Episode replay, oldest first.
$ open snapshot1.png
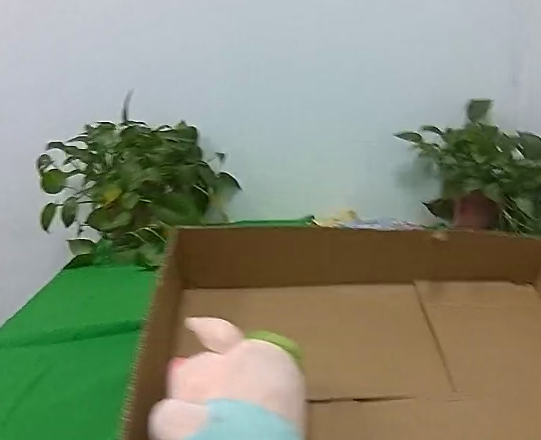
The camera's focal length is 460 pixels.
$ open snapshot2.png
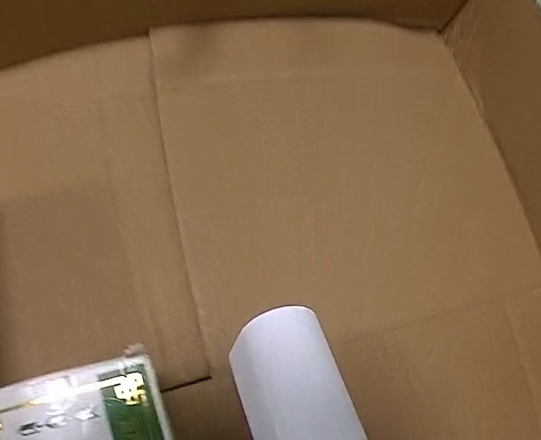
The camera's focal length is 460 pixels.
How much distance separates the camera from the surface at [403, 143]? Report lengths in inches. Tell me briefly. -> That's 8.0 inches.
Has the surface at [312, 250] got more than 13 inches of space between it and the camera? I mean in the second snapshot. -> nope
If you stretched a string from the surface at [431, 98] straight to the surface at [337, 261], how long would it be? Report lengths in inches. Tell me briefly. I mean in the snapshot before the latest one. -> Straight line: 36.0 inches.
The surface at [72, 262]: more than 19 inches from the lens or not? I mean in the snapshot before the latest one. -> yep
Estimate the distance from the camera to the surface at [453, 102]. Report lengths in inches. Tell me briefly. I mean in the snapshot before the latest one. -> Looks like 47.3 inches.
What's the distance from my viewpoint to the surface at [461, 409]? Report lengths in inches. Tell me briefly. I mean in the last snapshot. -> Maybe 6.1 inches.
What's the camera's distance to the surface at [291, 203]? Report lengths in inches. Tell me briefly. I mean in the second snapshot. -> Roughly 7.1 inches.
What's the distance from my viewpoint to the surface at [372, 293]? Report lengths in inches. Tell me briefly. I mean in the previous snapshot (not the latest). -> The surface at [372, 293] sits about 18.4 inches away.
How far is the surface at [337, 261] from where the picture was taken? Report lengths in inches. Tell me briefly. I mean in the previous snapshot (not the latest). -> It's roughly 18.4 inches from the lens.
